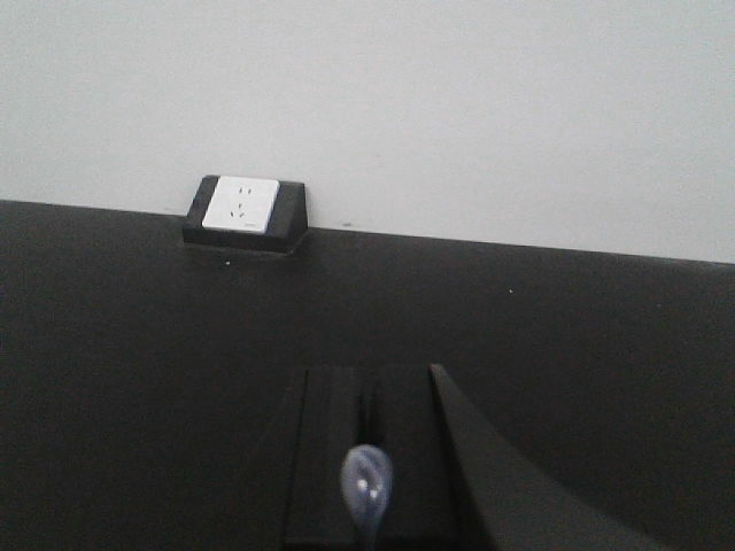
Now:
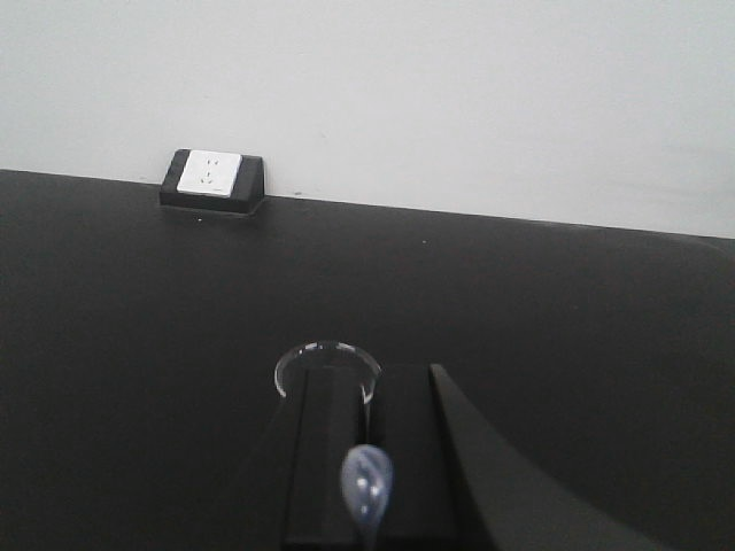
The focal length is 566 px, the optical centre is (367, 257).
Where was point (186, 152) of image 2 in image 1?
[214, 178]
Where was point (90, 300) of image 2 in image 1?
[75, 389]
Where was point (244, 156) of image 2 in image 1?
[282, 183]
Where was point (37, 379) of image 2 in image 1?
out of view
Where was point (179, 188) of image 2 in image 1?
[205, 224]
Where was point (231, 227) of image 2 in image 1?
[265, 274]
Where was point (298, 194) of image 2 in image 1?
[347, 226]
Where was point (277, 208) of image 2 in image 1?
[322, 243]
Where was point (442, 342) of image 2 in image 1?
[555, 467]
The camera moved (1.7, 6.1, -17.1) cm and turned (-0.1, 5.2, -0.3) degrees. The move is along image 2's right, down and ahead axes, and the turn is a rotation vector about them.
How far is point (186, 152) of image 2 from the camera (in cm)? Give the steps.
Same point in image 1: (214, 178)
Lens distortion: small
Corrected for the turn = (214, 178) rotated by (0.1, -5.2, 0.3) degrees = (158, 174)
Parallax in x = 158 − 186 = -28 px
Pixels from centre = 158 − 367 = -209 px
Depth = (focal length × move right − pixels from centre × move ahead) ÷ parallax = (566 × 1.7 − (-209) × (-17.1)) ÷ (-28) = (962.2 − 3573.9) ÷ (-28) = -2611.7 ÷ (-28) = 93.3 cm
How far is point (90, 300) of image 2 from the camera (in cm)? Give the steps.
Same point in image 1: (75, 389)
Lens distortion: small
Corrected for the turn = (75, 389) rotated by (0.1, -5.2, 0.3) degrees = (6, 393)
Parallax in y = 393 − 300 = 93 px
Pixels from centre = 393 − 257 = 136 px
Depth = (focal length × move down − pixels from centre × move ahead) ÷ parallax = (566 × 6.1 − 136 × (-17.1)) ÷ 93 = (3452.6 − (-2325.6)) ÷ 93 = 5778.2 ÷ 93 = 62.1 cm
